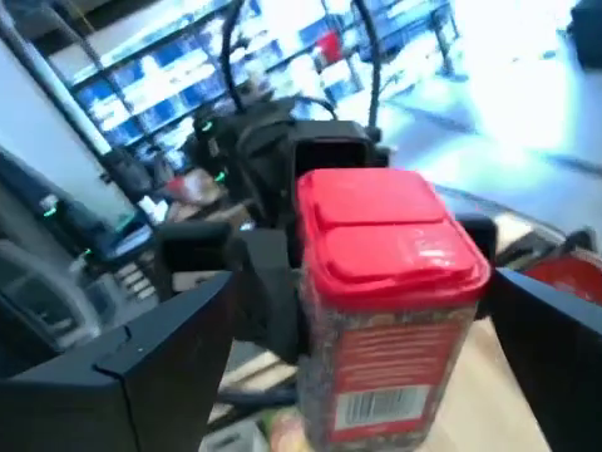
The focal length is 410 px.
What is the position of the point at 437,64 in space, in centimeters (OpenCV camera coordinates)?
(132.9, -157.4, 387.4)

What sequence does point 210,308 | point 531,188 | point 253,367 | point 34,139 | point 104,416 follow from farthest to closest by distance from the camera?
point 34,139 → point 531,188 → point 253,367 → point 210,308 → point 104,416

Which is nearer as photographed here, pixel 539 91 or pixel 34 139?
pixel 539 91

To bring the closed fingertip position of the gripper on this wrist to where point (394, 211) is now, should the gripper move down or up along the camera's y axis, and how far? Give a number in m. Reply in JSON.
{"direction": "up", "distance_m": 0.022}

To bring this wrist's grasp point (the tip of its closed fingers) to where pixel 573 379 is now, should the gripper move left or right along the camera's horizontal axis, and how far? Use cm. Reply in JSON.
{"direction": "right", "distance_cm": 3.2}

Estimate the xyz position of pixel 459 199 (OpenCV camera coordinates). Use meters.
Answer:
(0.932, -0.159, 2.331)

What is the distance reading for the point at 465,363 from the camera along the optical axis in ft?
1.955

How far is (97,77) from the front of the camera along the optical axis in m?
2.992

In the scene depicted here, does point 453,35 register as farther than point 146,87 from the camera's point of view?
Yes

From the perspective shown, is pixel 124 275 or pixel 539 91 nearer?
pixel 124 275

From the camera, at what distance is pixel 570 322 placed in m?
0.072

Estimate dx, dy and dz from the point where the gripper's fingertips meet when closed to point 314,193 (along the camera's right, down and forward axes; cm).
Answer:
(-1.5, -2.8, 2.1)

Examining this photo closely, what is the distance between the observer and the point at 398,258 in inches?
4.09

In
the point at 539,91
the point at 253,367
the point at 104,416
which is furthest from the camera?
the point at 539,91

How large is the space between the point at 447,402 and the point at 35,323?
1.796 ft

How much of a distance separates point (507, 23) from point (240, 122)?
4.292m

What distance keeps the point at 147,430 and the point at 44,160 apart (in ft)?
13.463

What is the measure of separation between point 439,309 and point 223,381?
790 mm

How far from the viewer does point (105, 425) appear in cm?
5.8

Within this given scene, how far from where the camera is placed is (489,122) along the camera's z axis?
9.690 ft

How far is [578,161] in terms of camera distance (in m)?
2.083

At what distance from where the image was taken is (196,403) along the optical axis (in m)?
0.085

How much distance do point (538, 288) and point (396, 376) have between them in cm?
5.0

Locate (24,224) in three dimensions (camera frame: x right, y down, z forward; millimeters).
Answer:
(-2271, -16, 3527)

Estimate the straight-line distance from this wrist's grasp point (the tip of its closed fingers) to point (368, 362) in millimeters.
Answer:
21

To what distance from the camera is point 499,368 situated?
563 millimetres

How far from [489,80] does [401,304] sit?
411.4cm
